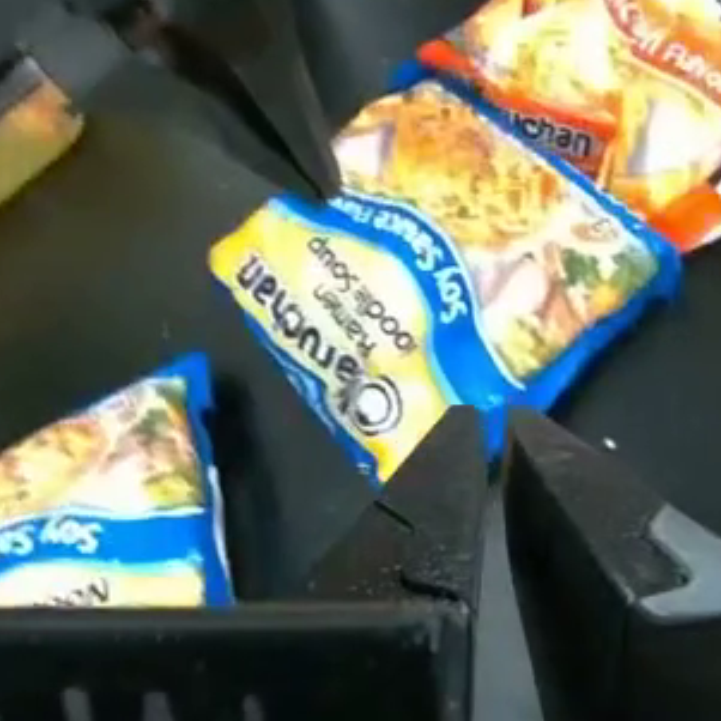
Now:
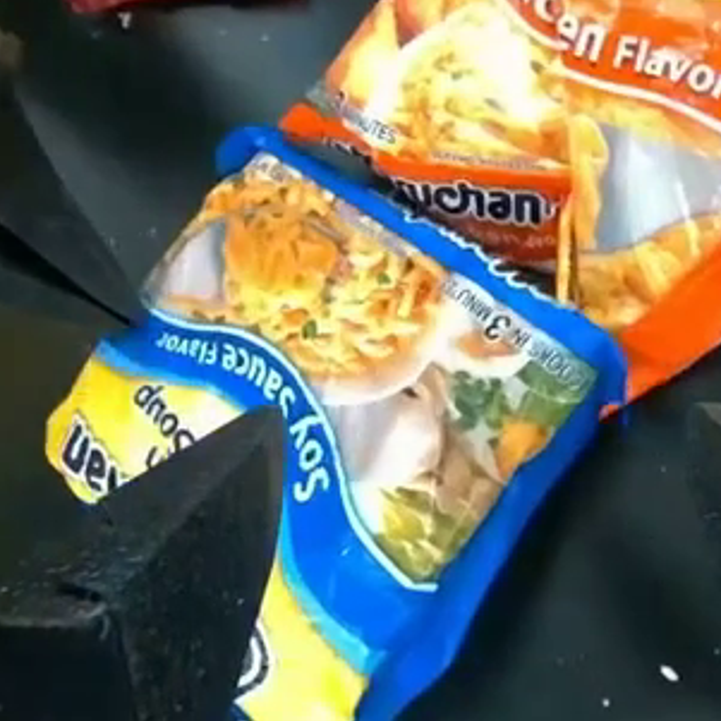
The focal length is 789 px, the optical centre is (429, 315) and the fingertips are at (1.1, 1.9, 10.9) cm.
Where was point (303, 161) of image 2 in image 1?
[454, 89]
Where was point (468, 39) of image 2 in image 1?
[571, 22]
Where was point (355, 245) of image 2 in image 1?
[498, 155]
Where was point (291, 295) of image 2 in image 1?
[444, 183]
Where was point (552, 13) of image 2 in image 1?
[630, 18]
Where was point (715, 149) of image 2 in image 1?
[713, 125]
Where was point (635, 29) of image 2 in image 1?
[681, 41]
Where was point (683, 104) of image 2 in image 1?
[700, 93]
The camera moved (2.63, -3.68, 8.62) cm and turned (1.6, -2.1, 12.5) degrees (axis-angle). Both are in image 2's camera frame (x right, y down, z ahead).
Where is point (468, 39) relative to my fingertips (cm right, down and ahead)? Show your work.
Match in image 1: (571, 22)
Lens distortion: small
Corrected for the turn = (571, 22) rotated by (-1.6, 2.1, -12.5) degrees = (535, 18)
Parallax in x = 535 - 468 = 67 px
Pixels from centre = 535 - 429 = 106 px
Depth = (focal length * move right - pixels from centre * move ahead) / parallax = (789 * 2.63 - 106 * 8.62) / 67 = (2075.07 - 913.72) / 67 = 1161.35 / 67 = 17.3 cm
Right of the camera = (x - centre x) * depth / focal length = (468 - 429) * 17.3 / 789 = 0.9 cm
Down from the camera = (y - centre y) * depth / focal length = (39 - 315) * 17.3 / 789 = -6.1 cm
From the fingertips = (right, down, depth) - fingertips = (0.9, -6.1, 17.3) - (1.1, 1.9, 10.9) = (-0.2, -8.0, 6.4) cm
If I closed now, would that point be between the fingertips? no
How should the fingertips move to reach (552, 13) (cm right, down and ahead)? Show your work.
Match in image 1: (630, 18)
Lens distortion: small
Corrected for the turn = (630, 18) rotated by (-1.6, 2.1, -12.5) degrees = (592, 1)
Parallax in x = 592 - 552 = 40 px
Pixels from centre = 592 - 429 = 163 px
Depth = (focal length * move right - pixels from centre * move ahead) / parallax = (789 * 2.63 - 163 * 8.62) / 40 = (2075.07 - 1405.06) / 40 = 670.01 / 40 = 16.8 cm
Right of the camera = (x - centre x) * depth / focal length = (552 - 429) * 16.8 / 789 = 2.6 cm
Down from the camera = (y - centre y) * depth / focal length = (13 - 315) * 16.8 / 789 = -6.4 cm
From the fingertips = (right, down, depth) - fingertips = (2.6, -6.4, 16.8) - (1.1, 1.9, 10.9) = (1.5, -8.3, 5.9) cm
If I closed now, would that point be between the fingertips? no
